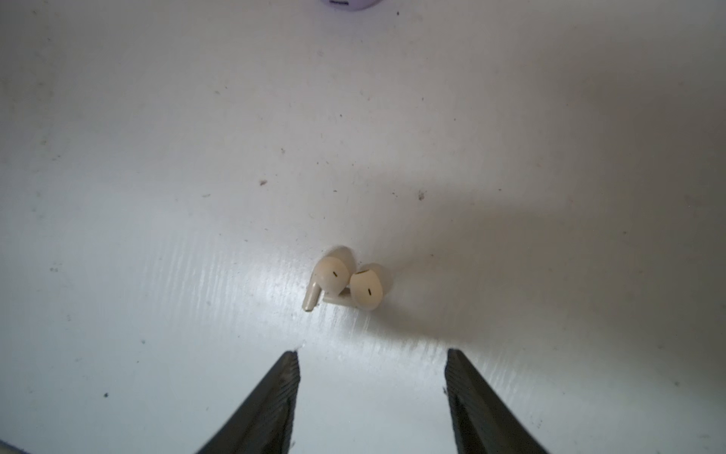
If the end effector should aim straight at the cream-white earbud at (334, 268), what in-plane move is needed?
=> left by 1.6 cm; up by 1.5 cm
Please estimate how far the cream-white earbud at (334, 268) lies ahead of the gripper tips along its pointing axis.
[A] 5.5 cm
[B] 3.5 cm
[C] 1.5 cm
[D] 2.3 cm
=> B
